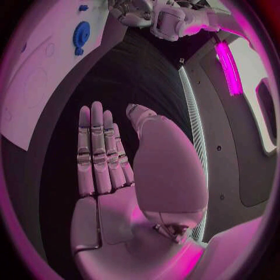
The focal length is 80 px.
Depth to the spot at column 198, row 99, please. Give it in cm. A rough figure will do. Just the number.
125

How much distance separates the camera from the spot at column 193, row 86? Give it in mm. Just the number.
1408

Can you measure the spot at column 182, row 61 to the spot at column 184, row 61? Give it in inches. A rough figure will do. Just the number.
4

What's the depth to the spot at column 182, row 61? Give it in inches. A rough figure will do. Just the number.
73

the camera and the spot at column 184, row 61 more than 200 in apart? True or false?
false

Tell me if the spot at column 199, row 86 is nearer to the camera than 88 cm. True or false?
false

